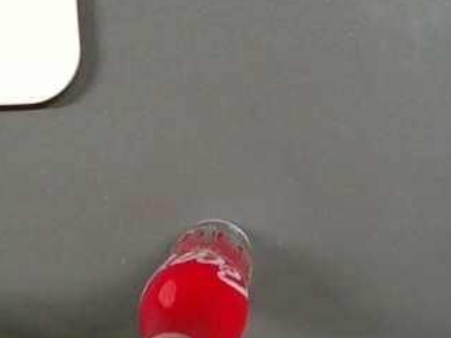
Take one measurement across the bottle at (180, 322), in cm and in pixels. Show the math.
Real size ≈ 4.7 cm
Endpoints: (139, 316), (241, 333)
Size in pixels = sqrt((241 - 139)^2 + (333 - 316)^2) = 103 px
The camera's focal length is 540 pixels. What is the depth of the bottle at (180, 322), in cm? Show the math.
Distance from the camera = focal length * real size / size in pixels = 540 * 4.7 / 103 = 24.6 cm
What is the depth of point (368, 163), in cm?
35.1
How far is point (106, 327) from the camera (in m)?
0.36
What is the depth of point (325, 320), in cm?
36.4
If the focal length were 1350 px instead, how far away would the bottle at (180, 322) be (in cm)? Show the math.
Distance from the camera = focal length * real size / size in pixels = 1350 * 4.7 / 103 = 61.6 cm
